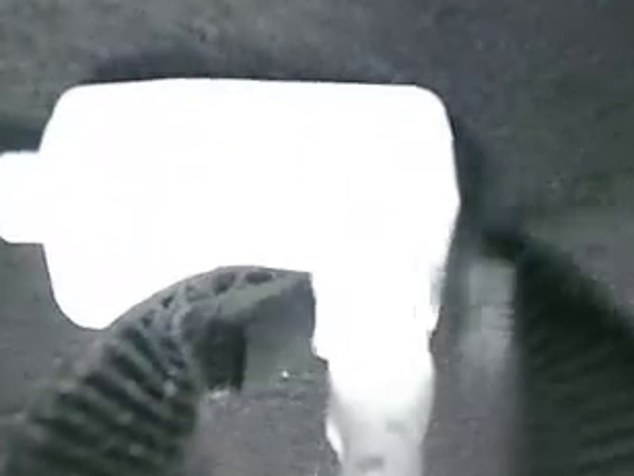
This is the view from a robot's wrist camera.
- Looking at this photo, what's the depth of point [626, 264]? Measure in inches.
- about 5.0 in
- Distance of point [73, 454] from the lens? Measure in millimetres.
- about 94 mm
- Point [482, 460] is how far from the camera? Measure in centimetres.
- about 16.5 cm
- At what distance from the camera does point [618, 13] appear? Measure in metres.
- about 0.099 m
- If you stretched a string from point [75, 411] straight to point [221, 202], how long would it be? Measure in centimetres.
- about 3.2 cm
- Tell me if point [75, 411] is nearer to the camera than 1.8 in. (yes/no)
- no
